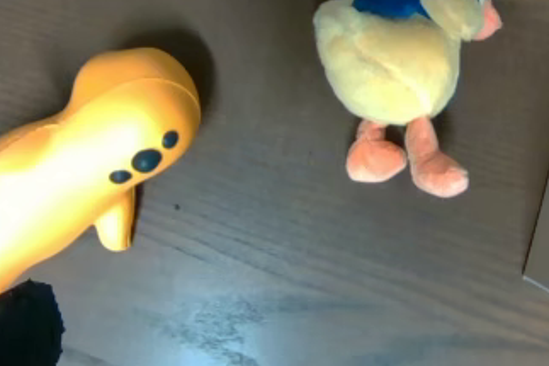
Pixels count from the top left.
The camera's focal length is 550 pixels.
Operator: Claim one: the orange toy sits left of the plush duck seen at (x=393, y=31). Claim two: the orange toy sits right of the plush duck. Which claim is true, the second claim or the first claim?
Robot: the first claim
Operator: Drag the orange toy horizontally toward the nearest side edge of the frame. Which of its sides is at the back, right or left?
Robot: right
Operator: Would the plush duck sit on the left once the photo is rotated through 180 degrees?
Robot: yes
Operator: Treating the image as a 2D array with row 0 at the bottom, is the plush duck in a lower-numbered row than the orange toy?
Robot: no
Operator: Sweeping upward from the bottom border of the picture, would the orange toy be reached before the plush duck?
Robot: yes
